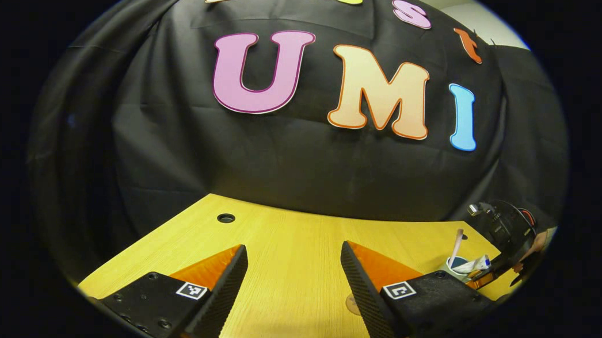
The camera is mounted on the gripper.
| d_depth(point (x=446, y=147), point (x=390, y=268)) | 18.7 inches. |
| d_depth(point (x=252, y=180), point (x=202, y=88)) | 5.7 inches. |
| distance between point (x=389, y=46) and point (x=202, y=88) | 25.9 inches. |
